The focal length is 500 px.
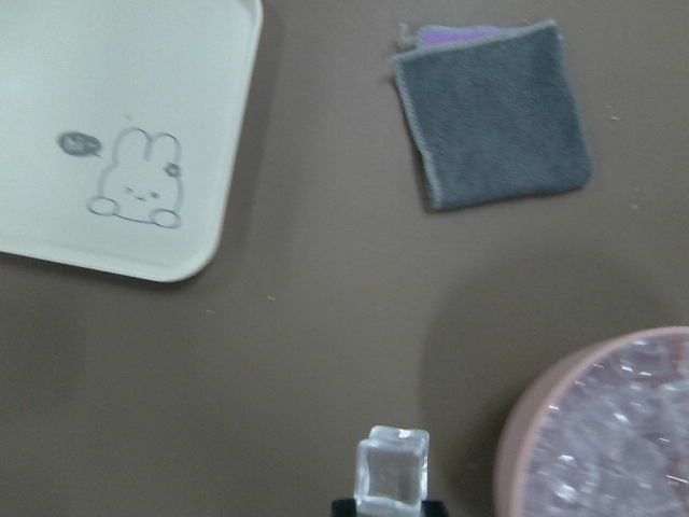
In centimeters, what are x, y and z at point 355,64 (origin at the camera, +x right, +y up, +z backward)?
(0.7, 13.9, -35.9)

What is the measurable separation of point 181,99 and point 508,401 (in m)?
0.309

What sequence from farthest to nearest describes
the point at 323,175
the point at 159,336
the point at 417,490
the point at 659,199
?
the point at 659,199 > the point at 323,175 > the point at 159,336 > the point at 417,490

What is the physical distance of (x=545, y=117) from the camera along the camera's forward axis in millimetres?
362

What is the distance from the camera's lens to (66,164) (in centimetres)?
33.3

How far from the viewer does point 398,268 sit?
13.73 inches

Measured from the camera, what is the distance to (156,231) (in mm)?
334

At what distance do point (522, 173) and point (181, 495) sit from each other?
0.318 metres

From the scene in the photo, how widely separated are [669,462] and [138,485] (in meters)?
0.331

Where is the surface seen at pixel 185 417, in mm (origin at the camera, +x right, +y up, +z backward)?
(-105, -105, -325)

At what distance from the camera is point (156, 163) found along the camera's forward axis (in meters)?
0.338

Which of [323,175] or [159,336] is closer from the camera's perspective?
[159,336]

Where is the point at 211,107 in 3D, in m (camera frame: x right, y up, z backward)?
(-0.093, 0.104, -0.345)

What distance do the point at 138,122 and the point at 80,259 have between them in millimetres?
100

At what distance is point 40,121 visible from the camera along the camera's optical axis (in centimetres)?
33.4

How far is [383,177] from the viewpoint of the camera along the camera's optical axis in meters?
0.354

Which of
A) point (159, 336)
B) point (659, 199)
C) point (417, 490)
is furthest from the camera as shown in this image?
point (659, 199)

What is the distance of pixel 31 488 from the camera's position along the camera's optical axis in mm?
312

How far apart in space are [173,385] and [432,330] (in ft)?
0.581

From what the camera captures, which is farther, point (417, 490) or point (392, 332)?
point (392, 332)

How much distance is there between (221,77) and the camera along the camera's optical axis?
13.70 inches

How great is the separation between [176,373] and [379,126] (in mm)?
219

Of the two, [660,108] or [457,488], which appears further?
[660,108]
